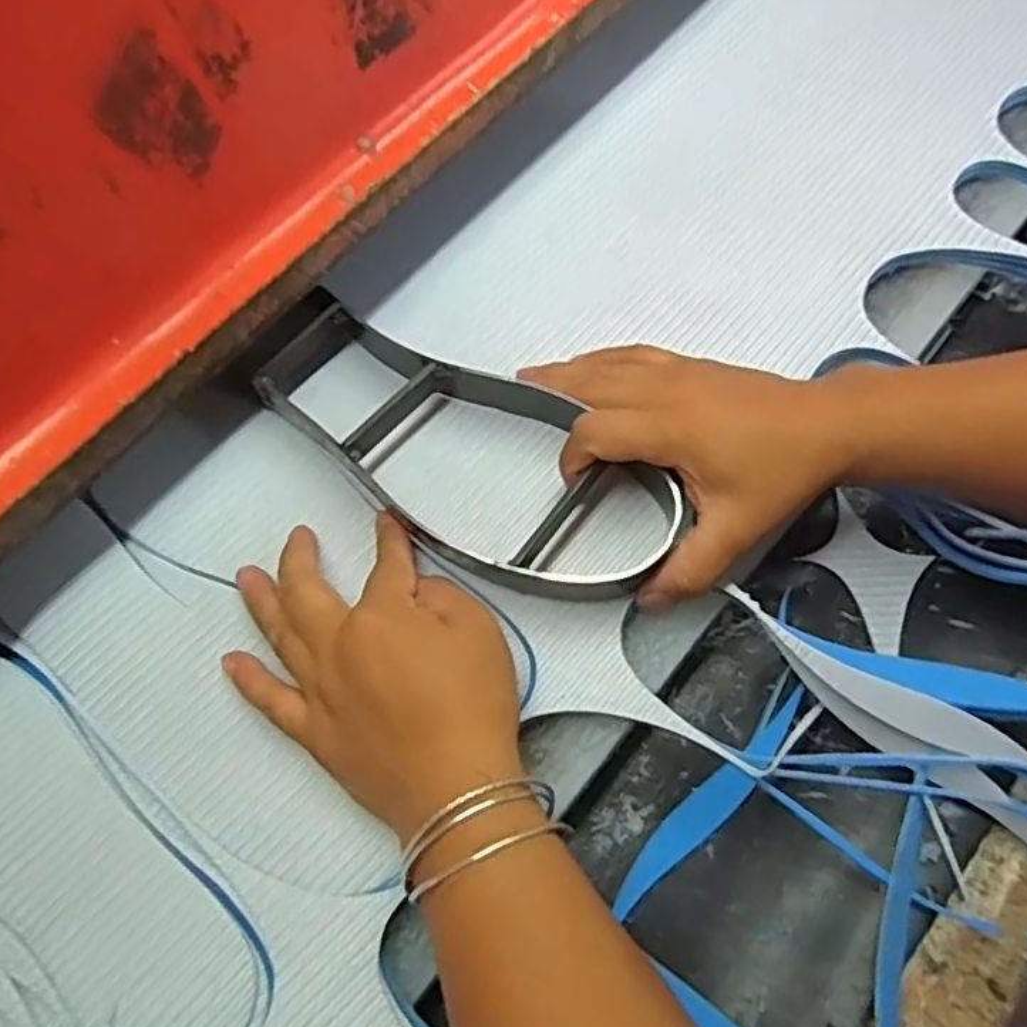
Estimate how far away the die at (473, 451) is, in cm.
40.1
